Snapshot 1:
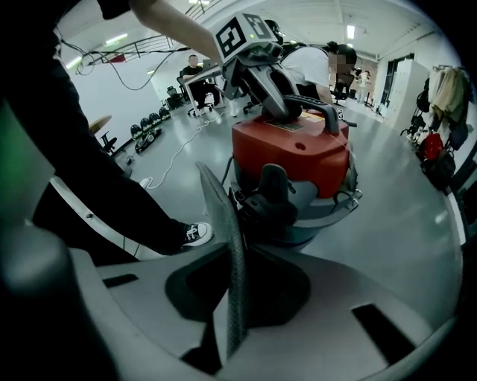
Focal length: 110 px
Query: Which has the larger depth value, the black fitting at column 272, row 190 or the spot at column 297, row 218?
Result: The spot at column 297, row 218
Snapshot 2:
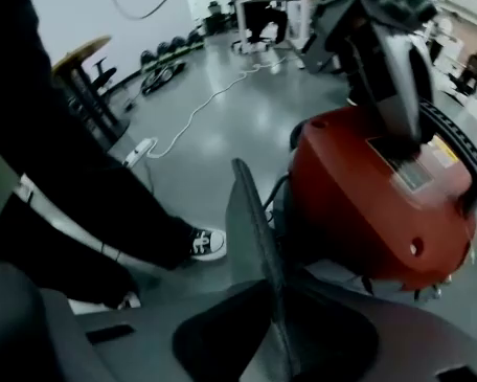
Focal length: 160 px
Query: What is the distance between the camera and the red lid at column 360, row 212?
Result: About 7.3 centimeters
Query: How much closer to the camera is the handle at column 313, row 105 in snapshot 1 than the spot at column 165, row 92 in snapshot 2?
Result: 145.2 centimeters
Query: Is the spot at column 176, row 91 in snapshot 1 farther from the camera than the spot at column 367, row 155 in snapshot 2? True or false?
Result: True
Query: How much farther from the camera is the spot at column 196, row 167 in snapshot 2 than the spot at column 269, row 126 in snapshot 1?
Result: 63.5 centimeters
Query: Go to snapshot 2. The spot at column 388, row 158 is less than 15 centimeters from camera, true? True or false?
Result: True
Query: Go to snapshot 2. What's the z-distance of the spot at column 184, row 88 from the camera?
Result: About 147.8 centimeters
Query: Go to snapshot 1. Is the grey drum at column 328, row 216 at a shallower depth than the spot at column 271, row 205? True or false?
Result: False
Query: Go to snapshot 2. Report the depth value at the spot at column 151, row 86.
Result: About 170.1 centimeters
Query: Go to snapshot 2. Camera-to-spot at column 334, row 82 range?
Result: About 101.6 centimeters
